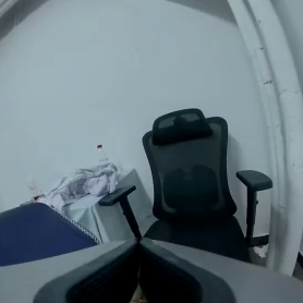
does the cushion at x=23, y=237 exceed 35 inches in distance from the camera
1. No 2. Yes
-> 1. No
Q: distance between the surface at x=137, y=14 and the cushion at x=23, y=237?
1. 58 inches 2. 111 inches
-> 1. 58 inches
distance the surface at x=84, y=9 and the surface at x=17, y=67
1. 21 inches 2. 36 inches
-> 2. 36 inches
Determine whether the surface at x=272, y=52 is positioned at a distance of less than 50 inches from the camera.
1. Yes 2. No
-> 1. Yes
Compared with the surface at x=17, y=67, is the surface at x=84, y=9 farther from the camera?
1. Yes 2. No
-> 2. No
How much deeper does the surface at x=1, y=121 sit in the image than the surface at x=188, y=145?
1. 18 inches 2. 37 inches
-> 1. 18 inches
